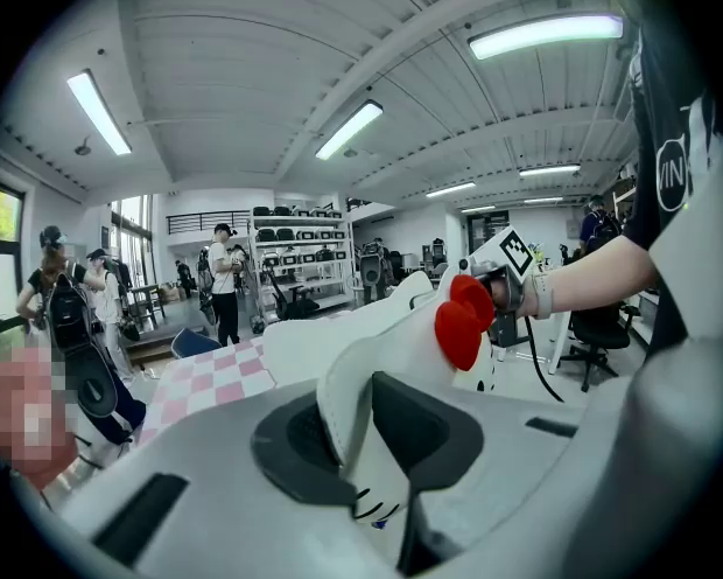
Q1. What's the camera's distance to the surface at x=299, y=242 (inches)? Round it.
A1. 114 inches

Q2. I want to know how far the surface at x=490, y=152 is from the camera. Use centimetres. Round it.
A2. 226 centimetres

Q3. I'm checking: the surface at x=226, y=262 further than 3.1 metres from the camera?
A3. No

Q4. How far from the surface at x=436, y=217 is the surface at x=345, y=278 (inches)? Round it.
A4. 140 inches

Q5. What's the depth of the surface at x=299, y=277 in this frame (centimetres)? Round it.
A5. 396 centimetres

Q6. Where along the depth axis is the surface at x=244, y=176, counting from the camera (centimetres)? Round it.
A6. 250 centimetres

